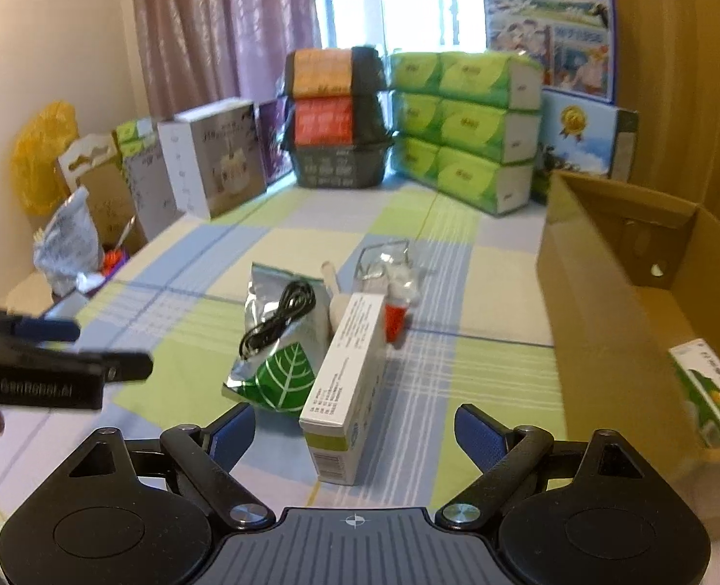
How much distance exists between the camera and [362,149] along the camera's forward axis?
1.903 feet

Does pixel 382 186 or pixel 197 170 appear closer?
pixel 197 170

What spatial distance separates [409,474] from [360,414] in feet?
0.188

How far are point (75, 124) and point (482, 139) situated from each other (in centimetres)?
156.2

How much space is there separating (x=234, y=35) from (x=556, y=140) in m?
1.457

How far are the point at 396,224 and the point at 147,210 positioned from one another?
985 millimetres

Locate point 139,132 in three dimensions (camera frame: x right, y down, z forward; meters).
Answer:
(-0.864, -0.656, 1.152)

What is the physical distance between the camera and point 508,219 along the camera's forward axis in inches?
20.33

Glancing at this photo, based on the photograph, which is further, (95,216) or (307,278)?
(95,216)

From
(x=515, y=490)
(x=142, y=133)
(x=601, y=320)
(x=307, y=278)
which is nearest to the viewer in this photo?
(x=515, y=490)

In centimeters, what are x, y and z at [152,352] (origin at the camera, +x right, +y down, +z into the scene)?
(-21.6, 5.9, 33.1)

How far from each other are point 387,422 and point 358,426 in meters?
0.055

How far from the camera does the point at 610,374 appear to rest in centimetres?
17.4

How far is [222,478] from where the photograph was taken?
6.4 cm

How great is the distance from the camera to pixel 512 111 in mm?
431

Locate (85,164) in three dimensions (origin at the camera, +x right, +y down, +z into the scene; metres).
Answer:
(-1.117, -0.555, 1.113)

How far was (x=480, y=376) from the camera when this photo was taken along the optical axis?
288 mm

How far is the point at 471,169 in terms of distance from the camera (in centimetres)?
52.2

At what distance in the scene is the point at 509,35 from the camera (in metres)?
0.451

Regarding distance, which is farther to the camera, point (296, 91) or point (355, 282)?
point (296, 91)

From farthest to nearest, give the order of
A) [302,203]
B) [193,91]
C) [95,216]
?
[193,91] > [95,216] > [302,203]

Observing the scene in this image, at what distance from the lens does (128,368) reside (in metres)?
0.164

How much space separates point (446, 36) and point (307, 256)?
2.165 metres
